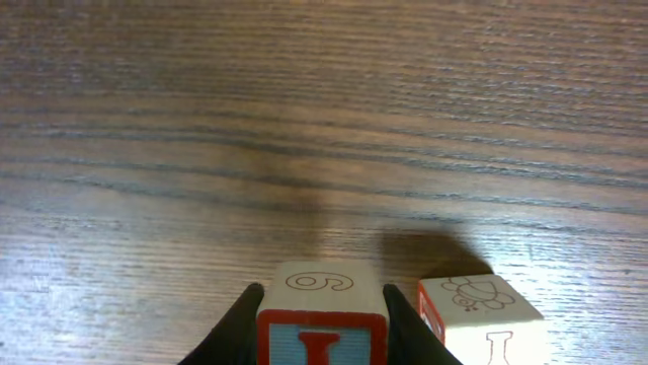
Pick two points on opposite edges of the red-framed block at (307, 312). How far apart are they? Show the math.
Physical size: about 2.9 cm
Edge pixels: (256, 312), (387, 312)
Size in pixels = 387 - 256 = 131 px
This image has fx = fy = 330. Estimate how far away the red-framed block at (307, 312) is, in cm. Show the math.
Depth = focal length * physical size / size in pixels = 330 * 2.9 / 131 = 7.3 cm
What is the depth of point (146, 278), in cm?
12.7
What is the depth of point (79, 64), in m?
0.11
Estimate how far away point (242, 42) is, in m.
0.11
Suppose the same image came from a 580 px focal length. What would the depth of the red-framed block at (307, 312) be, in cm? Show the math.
Depth = focal length * physical size / size in pixels = 580 * 2.9 / 131 = 12.8 cm
